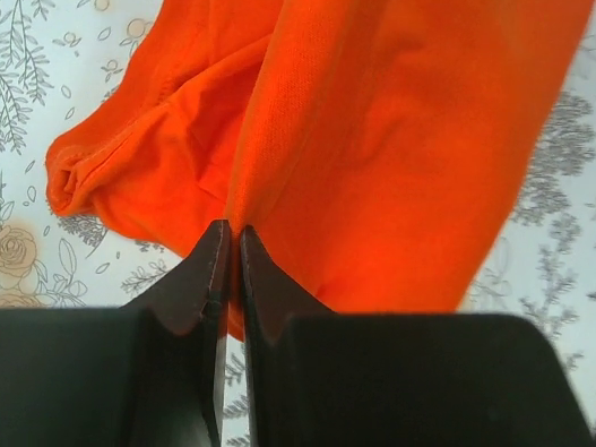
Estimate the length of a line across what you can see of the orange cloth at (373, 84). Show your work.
True size ≈ 20.7 cm
Opposite edges: (162, 11), (535, 140)
Size in pixels = √((535 - 162)² + (140 - 11)²) = 395 px
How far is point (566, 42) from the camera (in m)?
0.233
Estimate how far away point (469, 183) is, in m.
0.212
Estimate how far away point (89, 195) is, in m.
0.231
